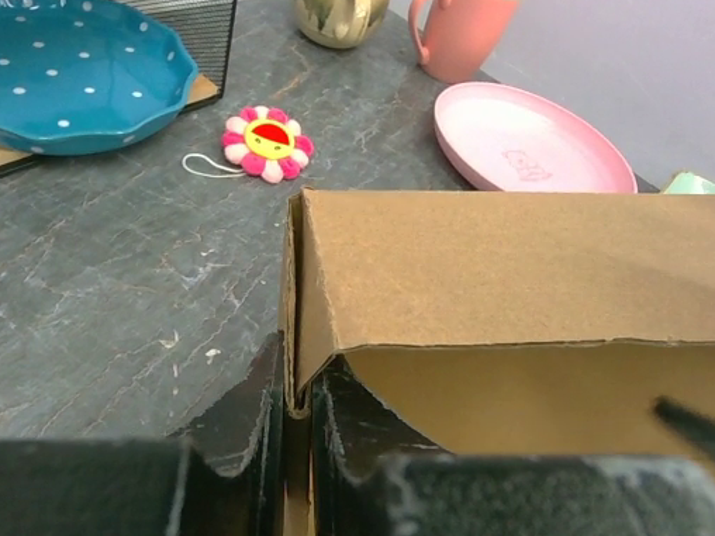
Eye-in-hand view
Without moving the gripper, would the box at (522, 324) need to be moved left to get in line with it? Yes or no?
yes
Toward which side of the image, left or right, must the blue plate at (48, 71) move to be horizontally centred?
right
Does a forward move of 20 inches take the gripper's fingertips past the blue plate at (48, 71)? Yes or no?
yes
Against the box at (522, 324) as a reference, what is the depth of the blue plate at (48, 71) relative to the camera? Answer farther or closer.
farther
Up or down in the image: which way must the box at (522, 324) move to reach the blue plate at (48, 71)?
up
